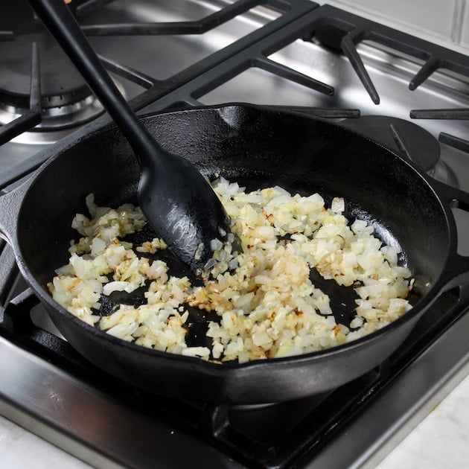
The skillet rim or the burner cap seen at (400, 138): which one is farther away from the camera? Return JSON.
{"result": "burner cap"}
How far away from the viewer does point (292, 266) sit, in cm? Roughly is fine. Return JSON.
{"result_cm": 91}
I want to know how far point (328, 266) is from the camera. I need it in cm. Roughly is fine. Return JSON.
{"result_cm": 94}
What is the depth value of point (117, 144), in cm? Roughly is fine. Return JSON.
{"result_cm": 98}
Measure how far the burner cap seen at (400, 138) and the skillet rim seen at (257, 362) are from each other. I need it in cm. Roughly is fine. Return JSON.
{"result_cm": 36}
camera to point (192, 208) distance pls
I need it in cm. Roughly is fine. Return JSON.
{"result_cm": 92}
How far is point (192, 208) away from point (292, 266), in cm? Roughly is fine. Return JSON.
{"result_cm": 9}
